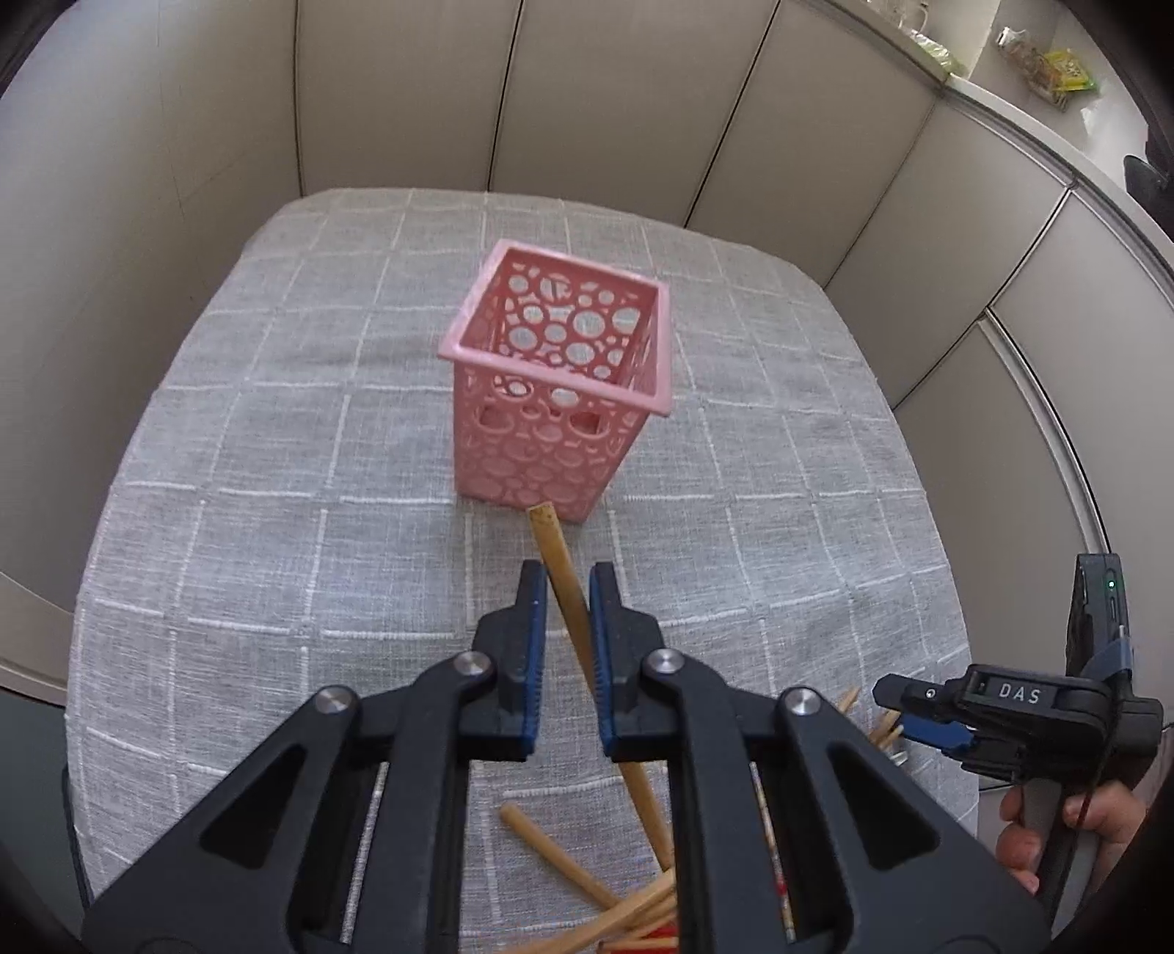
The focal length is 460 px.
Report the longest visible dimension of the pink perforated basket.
~0.117 m
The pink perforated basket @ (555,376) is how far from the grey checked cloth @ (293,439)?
~0.156 m
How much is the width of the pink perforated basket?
~0.074 m
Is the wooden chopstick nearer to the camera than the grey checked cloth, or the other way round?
The wooden chopstick
